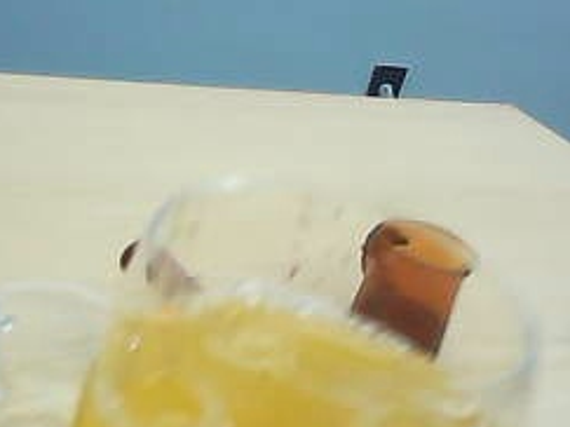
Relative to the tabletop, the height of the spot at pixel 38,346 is 0.00 metres.
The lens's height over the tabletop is 0.27 metres.
